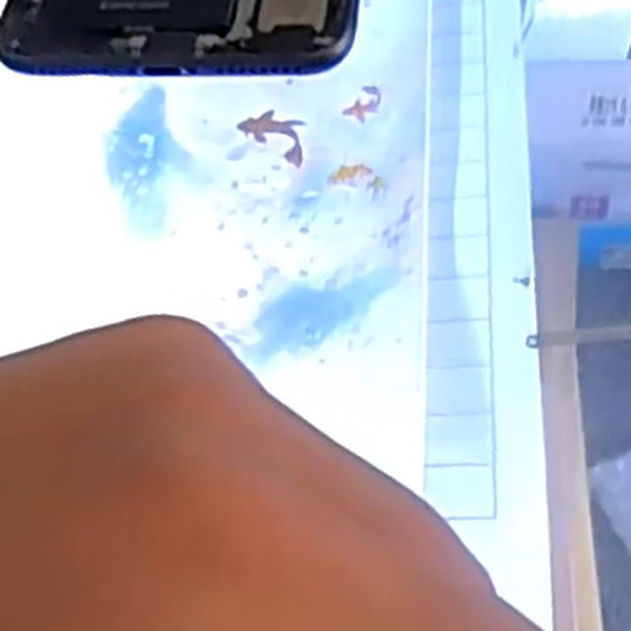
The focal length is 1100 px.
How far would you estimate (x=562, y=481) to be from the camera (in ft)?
1.362

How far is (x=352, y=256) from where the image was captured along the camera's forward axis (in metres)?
0.323

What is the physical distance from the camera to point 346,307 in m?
0.312

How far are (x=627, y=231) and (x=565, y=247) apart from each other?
0.221 ft

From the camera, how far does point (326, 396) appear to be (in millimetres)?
296

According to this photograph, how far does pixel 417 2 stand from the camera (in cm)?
38.0

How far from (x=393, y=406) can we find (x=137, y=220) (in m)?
0.102

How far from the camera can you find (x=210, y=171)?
13.67 inches

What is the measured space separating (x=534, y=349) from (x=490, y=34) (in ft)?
0.410

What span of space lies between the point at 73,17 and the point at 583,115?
0.806 ft

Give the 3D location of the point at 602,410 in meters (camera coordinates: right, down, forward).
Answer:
(0.125, 0.041, 0.478)

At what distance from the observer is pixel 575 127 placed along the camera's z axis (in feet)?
1.396

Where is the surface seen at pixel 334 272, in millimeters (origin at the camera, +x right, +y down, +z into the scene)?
(6, -13, 320)

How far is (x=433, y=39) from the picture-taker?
37.0cm

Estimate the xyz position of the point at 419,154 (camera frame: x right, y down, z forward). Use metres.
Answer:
(0.033, -0.051, 0.343)

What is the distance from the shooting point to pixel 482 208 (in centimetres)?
33.0

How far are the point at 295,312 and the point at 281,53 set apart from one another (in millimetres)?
107
